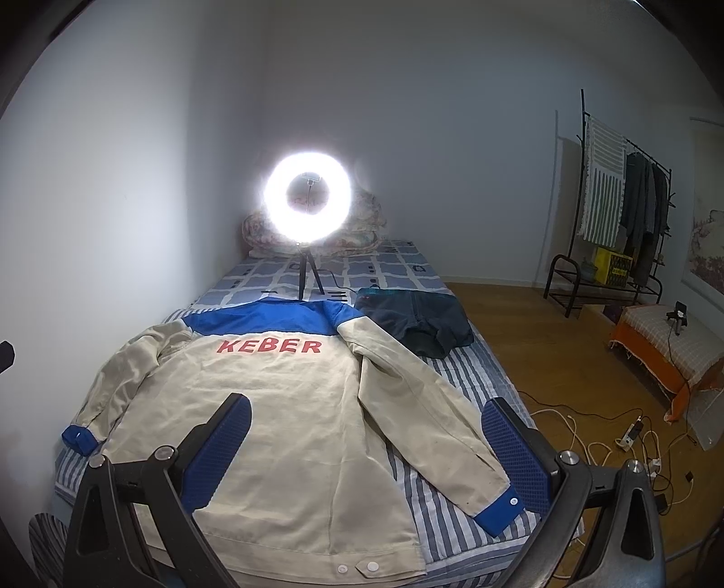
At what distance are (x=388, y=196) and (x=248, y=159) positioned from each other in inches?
37.43

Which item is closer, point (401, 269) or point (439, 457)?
point (439, 457)

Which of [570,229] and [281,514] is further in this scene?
[570,229]

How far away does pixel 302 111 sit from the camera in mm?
1462

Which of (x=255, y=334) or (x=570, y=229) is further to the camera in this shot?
(x=570, y=229)

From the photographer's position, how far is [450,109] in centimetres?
148.0

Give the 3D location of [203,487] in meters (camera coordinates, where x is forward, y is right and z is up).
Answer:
(0.070, -0.054, -0.060)

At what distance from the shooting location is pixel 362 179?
67.40 inches

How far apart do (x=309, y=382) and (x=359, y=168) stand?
1.582m

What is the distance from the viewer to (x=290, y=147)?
1.575 meters

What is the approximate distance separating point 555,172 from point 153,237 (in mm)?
2608

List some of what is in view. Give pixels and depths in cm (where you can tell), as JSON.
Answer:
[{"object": "rolled quilt", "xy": [366, 226], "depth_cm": 143.8}, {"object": "dark folded garment", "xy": [416, 321], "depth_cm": 67.9}, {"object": "jacket", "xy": [272, 416], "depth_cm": 44.6}, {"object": "clothes rack", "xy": [583, 166]}, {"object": "lit ring light", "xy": [308, 195]}]

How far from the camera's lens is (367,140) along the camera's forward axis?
1.591 meters

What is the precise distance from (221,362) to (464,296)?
1708 millimetres

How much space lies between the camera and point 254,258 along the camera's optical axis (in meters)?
1.455

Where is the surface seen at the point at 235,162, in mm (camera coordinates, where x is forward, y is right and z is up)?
(1224, -678, 801)

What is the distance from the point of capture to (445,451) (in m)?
0.392

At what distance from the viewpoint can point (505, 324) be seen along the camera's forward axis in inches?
62.15
